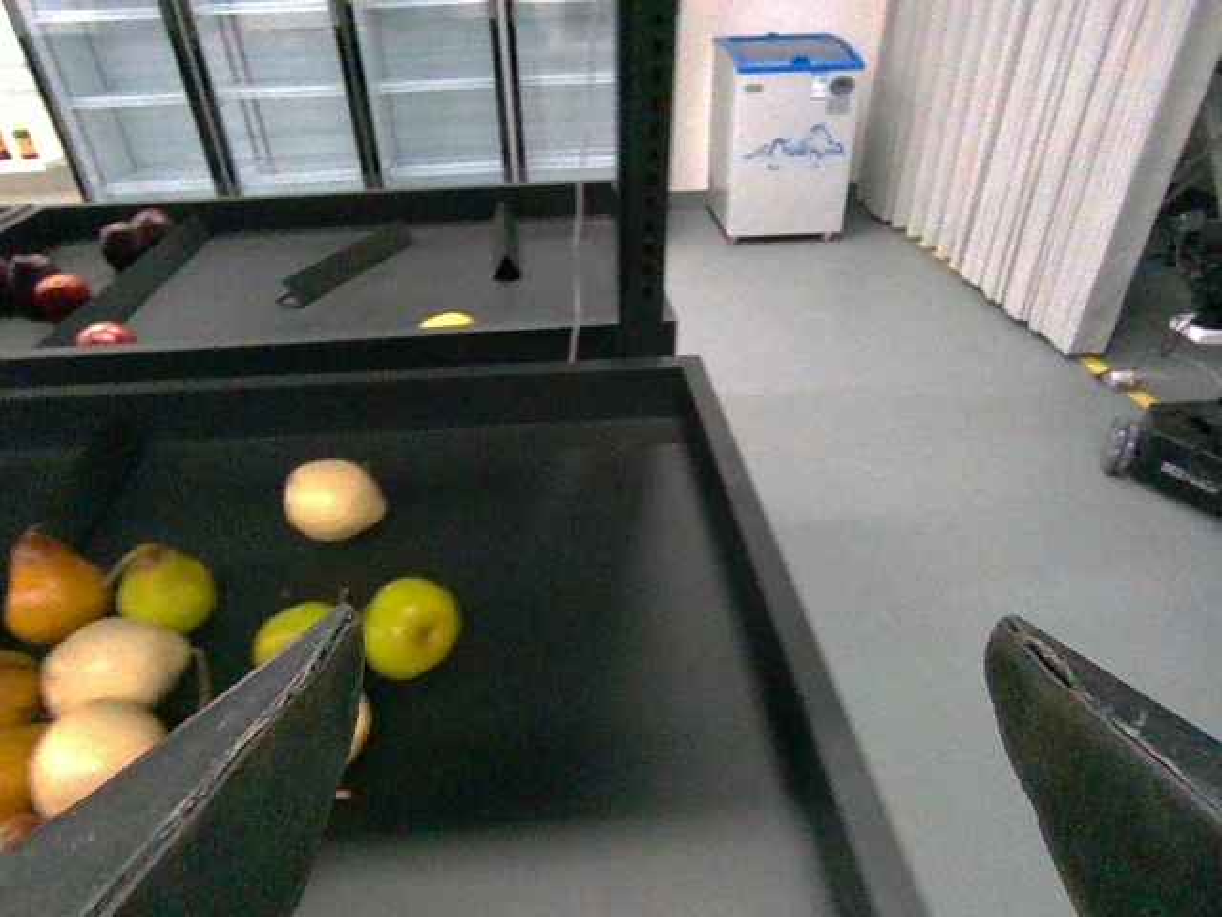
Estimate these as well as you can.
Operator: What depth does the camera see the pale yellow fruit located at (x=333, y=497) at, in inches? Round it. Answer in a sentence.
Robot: Measured from the camera, the pale yellow fruit located at (x=333, y=497) is 29 in away.
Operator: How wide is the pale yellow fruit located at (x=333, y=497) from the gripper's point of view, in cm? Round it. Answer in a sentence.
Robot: Edge to edge, the pale yellow fruit located at (x=333, y=497) spans 9 cm.
